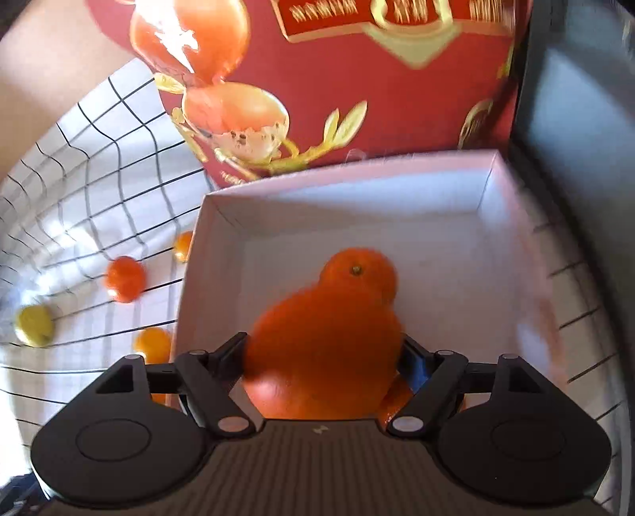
Q1. Find the distance between the large orange at x=321, y=349 and the camera.
A1. 10.3 cm.

Q2. What's the depth of the spot at pixel x=364, y=201 in this frame?
A2. 19.2 cm.

Q3. Please tell me the depth of the spot at pixel x=198, y=256 as seen from the camera.
A3. 17.7 cm.

Q4. How far does the white box at x=436, y=237 lie from the point of view of this shot?
A4. 20.7 cm.

